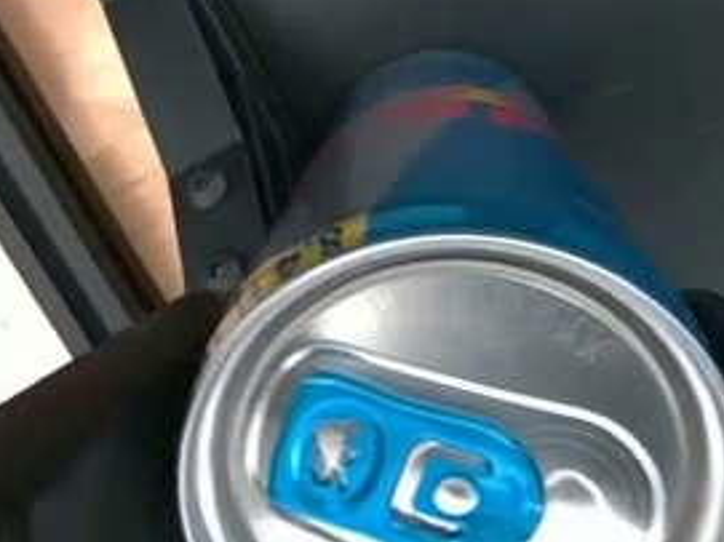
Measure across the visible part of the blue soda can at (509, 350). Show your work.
Physical span ≈ 4.5 cm
Endpoints: (215, 348), (704, 352)
Apparent span = √((704 − 215)² + (352 − 348)²) = 489 px
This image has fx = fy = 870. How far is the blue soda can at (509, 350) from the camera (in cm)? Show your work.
Distance = focal length × physical span ÷ apparent span = 870 × 4.5 ÷ 489 = 8.0 cm
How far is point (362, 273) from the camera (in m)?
0.079
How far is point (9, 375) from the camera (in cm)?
23.8
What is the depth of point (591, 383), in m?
0.079
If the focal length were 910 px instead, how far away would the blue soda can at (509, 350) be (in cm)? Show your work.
Distance = focal length × physical span ÷ apparent span = 910 × 4.5 ÷ 489 = 8.4 cm
